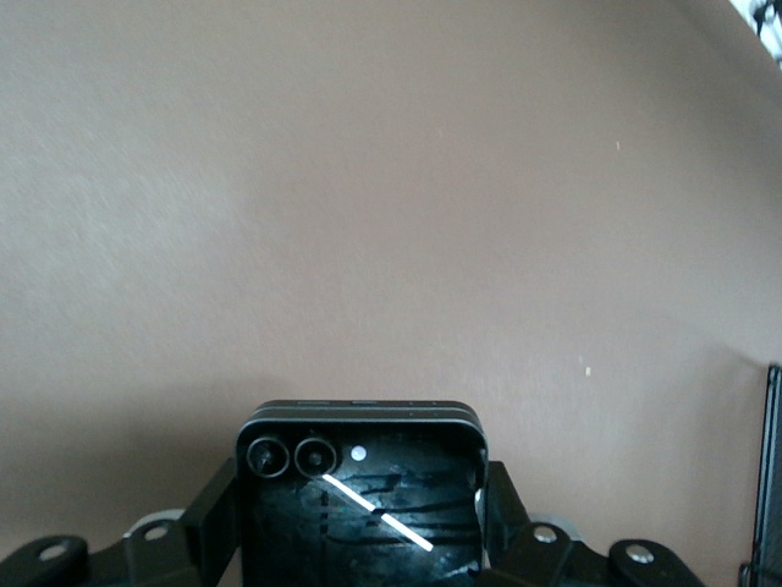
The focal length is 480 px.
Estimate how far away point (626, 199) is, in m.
0.272
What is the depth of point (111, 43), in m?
0.161
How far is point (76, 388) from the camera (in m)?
0.150
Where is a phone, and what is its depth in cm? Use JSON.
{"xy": [362, 492], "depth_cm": 13.3}
